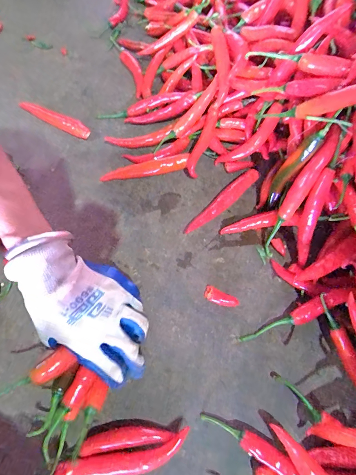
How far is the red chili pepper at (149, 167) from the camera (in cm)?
43.8
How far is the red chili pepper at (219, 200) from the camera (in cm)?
41.3
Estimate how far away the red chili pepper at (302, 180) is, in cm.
35.5
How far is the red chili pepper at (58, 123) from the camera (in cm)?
48.2
